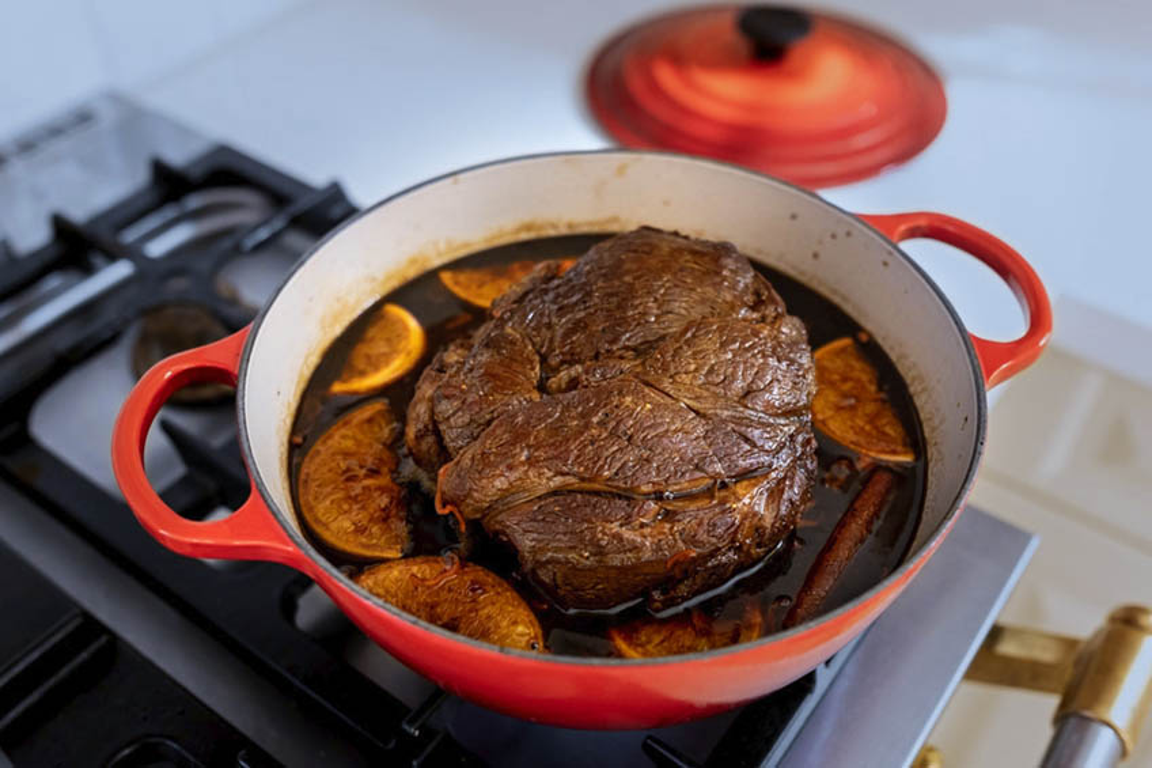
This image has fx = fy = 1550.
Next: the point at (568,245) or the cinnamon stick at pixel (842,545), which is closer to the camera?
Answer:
cinnamon stick at pixel (842,545)
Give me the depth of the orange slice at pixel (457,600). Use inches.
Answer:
22.8
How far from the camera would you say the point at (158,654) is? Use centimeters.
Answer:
64.1
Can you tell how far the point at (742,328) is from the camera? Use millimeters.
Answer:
619
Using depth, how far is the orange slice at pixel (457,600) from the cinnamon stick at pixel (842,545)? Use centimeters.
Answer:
15.0
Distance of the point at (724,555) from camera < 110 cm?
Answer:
yes
